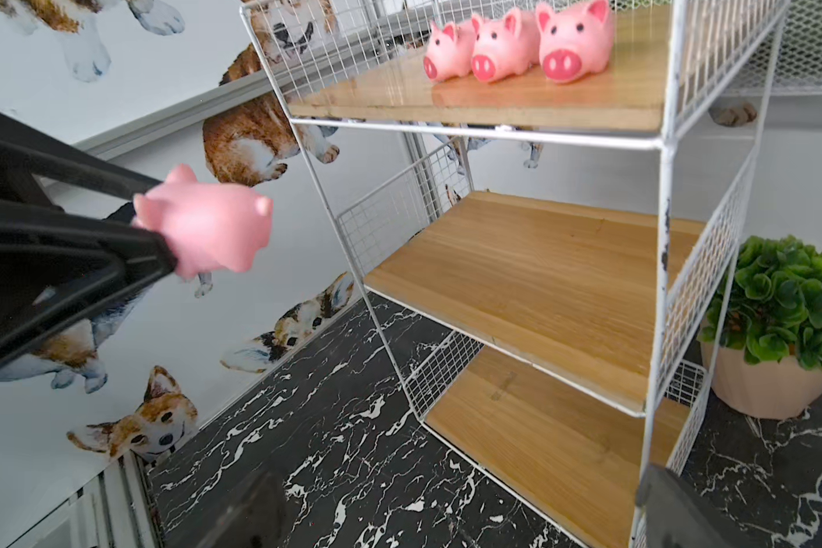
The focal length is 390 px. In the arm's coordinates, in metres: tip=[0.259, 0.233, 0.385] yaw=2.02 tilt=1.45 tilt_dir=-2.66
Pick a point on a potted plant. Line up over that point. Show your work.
Potted plant: pixel (802, 320)
Going straight down, the gripper lands: below the picture
Error right in the picture ≈ 0.254 m
Error up in the picture ≈ 0.212 m
Picture right, in the arm's axes = (cos(yaw), sin(yaw)) = (cos(2.02), sin(2.02)) = (-0.434, 0.901)
Picture up, in the arm's axes = (-sin(yaw), cos(yaw)) = (-0.901, -0.434)
Move = error right · picture right + error up · picture up = 0.254 · (-0.434, 0.901) + 0.212 · (-0.901, -0.434) = (-0.301, 0.137) m
Target = tip + move = (0.259, 0.233) + (-0.301, 0.137) = (-0.042, 0.370) m
Distance to move = √((-0.301)² + 0.137²) = 0.331 m
Already lined up (within 0.02 m)? 0.331 ≥ 0.02, so no
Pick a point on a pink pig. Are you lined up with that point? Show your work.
Pink pig: pixel (577, 31)
Going straight down, the gripper lands: below the picture
Error right in the picture ≈ 0.067 m
Error up in the picture ≈ 0.145 m
Picture right, in the arm's axes = (cos(yaw), sin(yaw)) = (cos(2.02), sin(2.02)) = (-0.434, 0.901)
Picture up, in the arm's axes = (-sin(yaw), cos(yaw)) = (-0.901, -0.434)
Move = error right · picture right + error up · picture up = 0.067 · (-0.434, 0.901) + 0.145 · (-0.901, -0.434) = (-0.160, -0.003) m
Target = tip + move = (0.259, 0.233) + (-0.160, -0.003) = (0.099, 0.230) m
Distance to move = √((-0.160)² + (-0.003)²) = 0.160 m
Lined up (within 0.02 m)? 0.160 ≥ 0.02, so no
